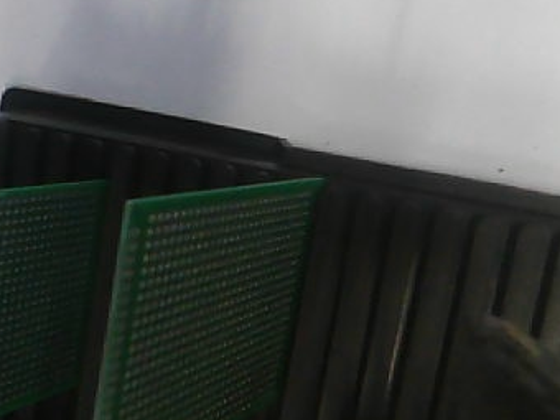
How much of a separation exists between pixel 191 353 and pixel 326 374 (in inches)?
2.01

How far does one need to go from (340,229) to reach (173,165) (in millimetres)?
46

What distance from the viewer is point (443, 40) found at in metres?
0.233

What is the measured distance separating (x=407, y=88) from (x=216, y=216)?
92 mm

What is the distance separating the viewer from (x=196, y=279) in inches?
6.48

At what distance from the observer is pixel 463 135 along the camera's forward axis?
0.233 m

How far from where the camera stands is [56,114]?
245 millimetres

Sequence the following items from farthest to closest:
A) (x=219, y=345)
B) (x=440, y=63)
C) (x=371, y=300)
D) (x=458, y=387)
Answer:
1. (x=440, y=63)
2. (x=371, y=300)
3. (x=219, y=345)
4. (x=458, y=387)

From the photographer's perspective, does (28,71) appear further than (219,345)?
Yes

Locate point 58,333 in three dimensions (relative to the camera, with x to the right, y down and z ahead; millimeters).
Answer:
(-59, 33, 212)

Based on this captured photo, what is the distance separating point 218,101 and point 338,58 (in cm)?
3.8

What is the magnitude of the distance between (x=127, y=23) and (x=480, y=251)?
0.411 ft

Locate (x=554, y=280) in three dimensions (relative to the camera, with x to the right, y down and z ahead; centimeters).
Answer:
(6.3, 1.6, 19.8)

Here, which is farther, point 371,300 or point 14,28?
point 14,28

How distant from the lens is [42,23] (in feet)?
0.824

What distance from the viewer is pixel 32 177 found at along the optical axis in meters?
0.216

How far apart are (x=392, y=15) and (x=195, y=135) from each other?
66 millimetres

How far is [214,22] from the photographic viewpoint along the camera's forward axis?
24.3 cm

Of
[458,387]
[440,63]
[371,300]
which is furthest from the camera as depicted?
[440,63]

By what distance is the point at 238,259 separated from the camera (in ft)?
0.585

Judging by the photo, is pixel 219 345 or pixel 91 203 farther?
pixel 91 203

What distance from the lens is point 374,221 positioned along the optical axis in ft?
0.670

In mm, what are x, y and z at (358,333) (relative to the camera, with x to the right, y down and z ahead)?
(19, 31, 207)
